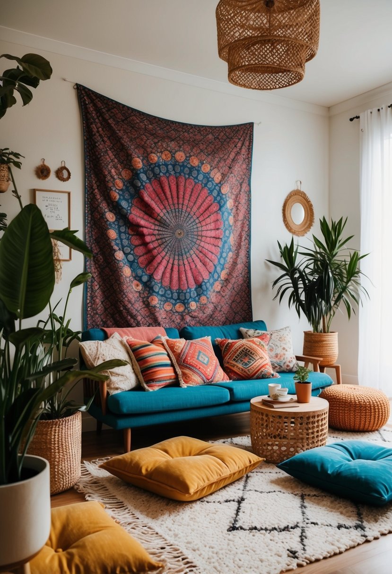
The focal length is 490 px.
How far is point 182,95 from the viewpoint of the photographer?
14.8ft

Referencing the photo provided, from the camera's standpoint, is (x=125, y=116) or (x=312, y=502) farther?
(x=125, y=116)

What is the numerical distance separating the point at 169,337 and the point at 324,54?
273cm

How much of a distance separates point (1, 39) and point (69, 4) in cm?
64

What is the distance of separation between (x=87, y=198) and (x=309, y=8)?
2172 mm

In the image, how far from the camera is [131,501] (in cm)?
251

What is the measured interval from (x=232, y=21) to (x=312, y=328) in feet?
10.0

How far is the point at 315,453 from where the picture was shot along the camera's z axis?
270cm

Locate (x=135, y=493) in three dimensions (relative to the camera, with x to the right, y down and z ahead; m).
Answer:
(-0.32, 1.10, 2.61)

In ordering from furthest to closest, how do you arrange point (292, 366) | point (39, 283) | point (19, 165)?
point (292, 366), point (19, 165), point (39, 283)

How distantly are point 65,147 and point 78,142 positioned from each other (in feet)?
0.41

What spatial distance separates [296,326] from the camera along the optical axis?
17.3 feet

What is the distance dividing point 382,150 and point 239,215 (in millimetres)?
1562

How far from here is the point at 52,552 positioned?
1.79m

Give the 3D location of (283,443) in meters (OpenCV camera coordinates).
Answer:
(0.54, 0.97, 3.06)

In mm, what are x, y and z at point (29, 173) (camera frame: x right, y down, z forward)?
(-1279, -868, 3760)

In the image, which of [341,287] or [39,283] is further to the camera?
[341,287]

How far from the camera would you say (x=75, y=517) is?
1.99 meters

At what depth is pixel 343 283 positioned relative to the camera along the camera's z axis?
482 cm

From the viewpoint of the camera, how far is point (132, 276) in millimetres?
4148

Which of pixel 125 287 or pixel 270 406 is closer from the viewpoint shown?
pixel 270 406

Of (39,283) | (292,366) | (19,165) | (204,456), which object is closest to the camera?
(39,283)

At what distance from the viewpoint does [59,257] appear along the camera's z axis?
12.6ft
